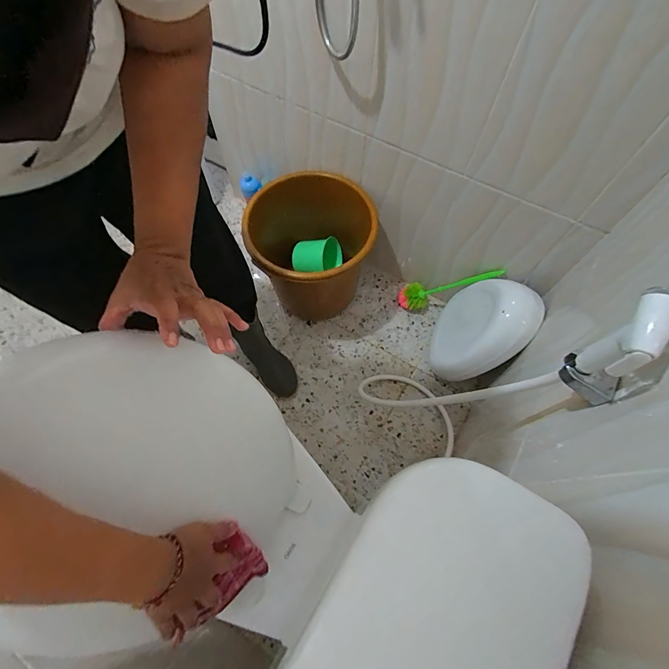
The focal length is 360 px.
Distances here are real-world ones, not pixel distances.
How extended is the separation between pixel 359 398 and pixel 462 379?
31.3 centimetres

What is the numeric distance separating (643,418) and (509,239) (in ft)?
1.81

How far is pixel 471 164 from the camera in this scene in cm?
78.0

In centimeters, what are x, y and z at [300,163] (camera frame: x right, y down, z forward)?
(-9.6, -48.6, 102.3)

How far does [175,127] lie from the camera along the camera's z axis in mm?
355

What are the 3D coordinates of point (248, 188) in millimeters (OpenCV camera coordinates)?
(-283, -478, 1181)

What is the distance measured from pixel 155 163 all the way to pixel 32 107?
22.0 cm

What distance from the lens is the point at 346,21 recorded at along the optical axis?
656 millimetres

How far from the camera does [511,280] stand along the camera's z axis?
897 mm

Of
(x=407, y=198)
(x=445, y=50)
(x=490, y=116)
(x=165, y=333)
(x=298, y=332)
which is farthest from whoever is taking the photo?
(x=298, y=332)

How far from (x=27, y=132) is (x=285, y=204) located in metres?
1.10

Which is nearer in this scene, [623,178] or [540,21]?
[540,21]

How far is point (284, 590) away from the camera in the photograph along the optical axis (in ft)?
1.78

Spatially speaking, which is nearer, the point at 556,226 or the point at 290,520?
the point at 290,520

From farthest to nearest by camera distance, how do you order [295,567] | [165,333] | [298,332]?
[298,332] > [295,567] > [165,333]

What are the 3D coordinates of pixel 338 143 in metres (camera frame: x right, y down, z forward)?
(0.011, -0.481, 0.906)

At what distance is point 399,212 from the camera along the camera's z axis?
1.01 m

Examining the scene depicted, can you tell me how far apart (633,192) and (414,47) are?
0.47m

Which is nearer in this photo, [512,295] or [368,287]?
[512,295]

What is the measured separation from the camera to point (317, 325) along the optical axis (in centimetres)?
118.3

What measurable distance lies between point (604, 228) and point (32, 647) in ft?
3.36

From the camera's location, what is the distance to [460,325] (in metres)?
1.08

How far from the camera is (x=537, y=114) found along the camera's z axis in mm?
676
